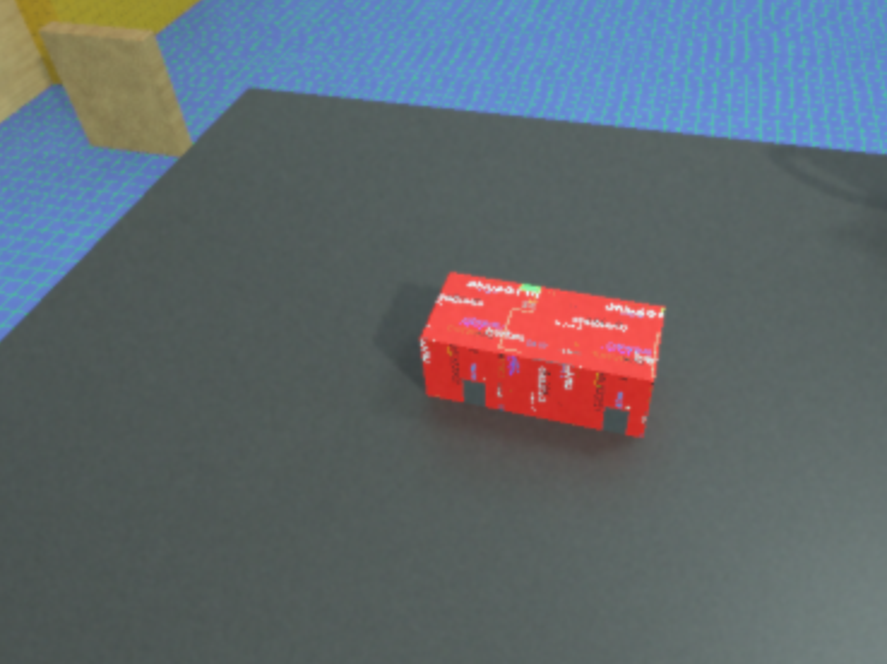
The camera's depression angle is 46°.
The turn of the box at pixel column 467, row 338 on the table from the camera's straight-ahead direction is 68°.
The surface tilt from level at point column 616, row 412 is 90°.
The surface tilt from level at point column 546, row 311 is 0°.
